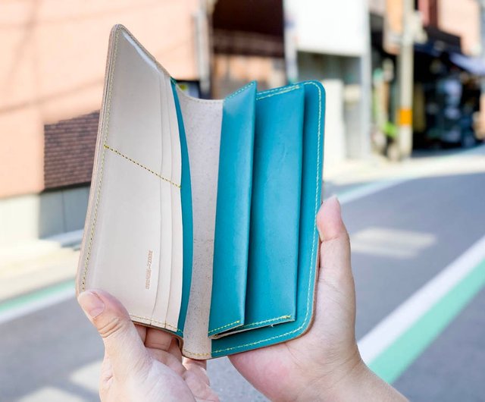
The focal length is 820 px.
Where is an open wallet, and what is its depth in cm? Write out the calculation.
Location: (204, 207)
Opposite edges: (124, 27), (247, 348)
Size in the image = sqrt((247 - 124)^2 + (348 - 27)^2) = 344 px
Actual size ≈ 22.0 cm
Depth = focal length * actual size / size in the image = 820 * 22.0 / 344 = 52.4 cm
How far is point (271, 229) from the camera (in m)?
0.532
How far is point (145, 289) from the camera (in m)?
0.474
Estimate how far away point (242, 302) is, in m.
0.514
